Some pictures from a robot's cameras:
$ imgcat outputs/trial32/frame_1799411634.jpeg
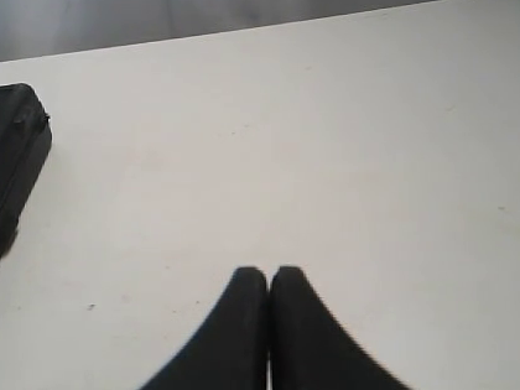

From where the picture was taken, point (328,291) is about 35.1 cm away.
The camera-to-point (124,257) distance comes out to 39.7 cm.
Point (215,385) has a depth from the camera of 7.5 cm.
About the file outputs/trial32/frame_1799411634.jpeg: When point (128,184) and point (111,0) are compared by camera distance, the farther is point (111,0).
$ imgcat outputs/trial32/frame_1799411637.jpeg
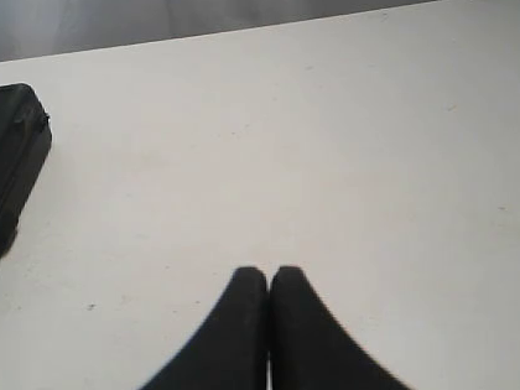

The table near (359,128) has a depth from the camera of 48.0 cm.
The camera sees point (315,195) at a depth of 42.1 cm.
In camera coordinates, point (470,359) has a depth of 30.5 cm.
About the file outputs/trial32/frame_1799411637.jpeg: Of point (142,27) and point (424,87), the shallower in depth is point (424,87).
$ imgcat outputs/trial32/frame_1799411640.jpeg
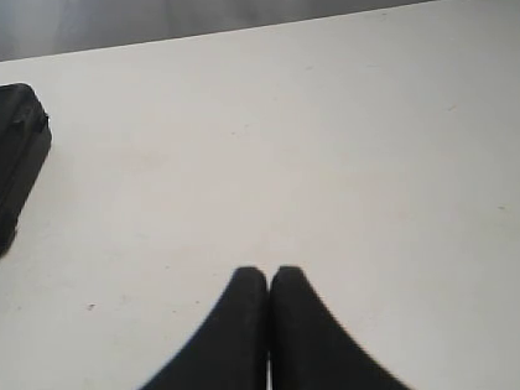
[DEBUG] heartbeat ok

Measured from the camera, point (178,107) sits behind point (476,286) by 20.1 cm.
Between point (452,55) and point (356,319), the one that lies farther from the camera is point (452,55).
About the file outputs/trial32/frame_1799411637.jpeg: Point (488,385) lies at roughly 29.3 cm from the camera.
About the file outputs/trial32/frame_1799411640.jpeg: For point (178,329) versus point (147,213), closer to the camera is point (178,329).
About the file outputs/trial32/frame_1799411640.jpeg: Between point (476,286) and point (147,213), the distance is 22.0 cm.
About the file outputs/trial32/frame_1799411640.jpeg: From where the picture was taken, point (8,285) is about 38.9 cm away.
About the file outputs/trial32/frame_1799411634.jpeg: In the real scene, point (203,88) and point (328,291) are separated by 27.7 cm, point to point.
